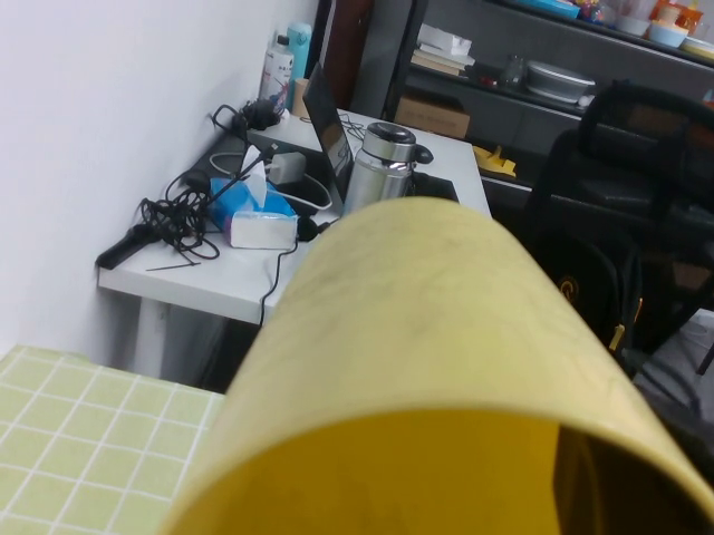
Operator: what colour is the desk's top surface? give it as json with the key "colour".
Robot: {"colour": "white"}
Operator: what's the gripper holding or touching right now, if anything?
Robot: it looks like a big pale yellow, rounded hollow object is right in front of the camera, but i can't tell for sure if the gripper is holding it.
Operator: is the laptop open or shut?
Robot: the laptop is open.
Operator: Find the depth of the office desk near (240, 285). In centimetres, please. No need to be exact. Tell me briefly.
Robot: Seen from the camera, the office desk near (240, 285) lies at a depth of 90 cm.
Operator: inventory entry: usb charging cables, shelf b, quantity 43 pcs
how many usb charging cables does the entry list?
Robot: 43 pcs
